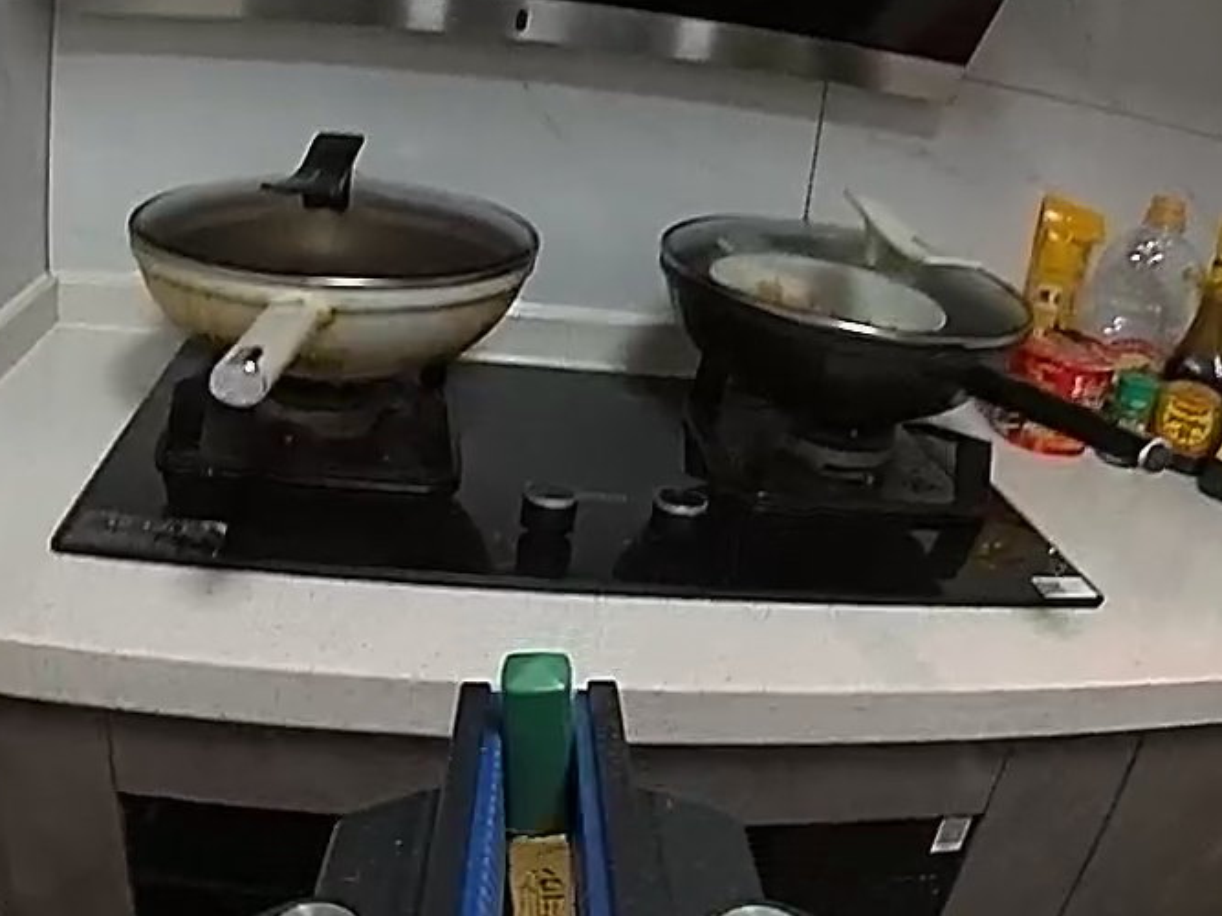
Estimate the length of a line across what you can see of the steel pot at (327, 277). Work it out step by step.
Physical size ≈ 17.2 cm
Edges: (304, 160), (384, 378)
Size in pixels = √((384 - 304)² + (378 - 160)²) = 232 px
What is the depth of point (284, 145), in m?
1.084
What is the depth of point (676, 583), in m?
0.749
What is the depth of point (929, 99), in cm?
111.8
